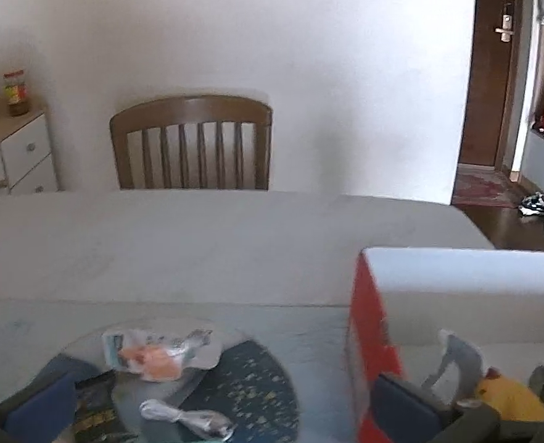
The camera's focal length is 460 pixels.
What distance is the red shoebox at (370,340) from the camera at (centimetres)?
33.2 cm
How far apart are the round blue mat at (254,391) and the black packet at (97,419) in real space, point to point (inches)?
5.5 in
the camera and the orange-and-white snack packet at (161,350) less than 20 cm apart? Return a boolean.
False
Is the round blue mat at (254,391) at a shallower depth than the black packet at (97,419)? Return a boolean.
False
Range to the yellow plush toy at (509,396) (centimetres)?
30.0 cm
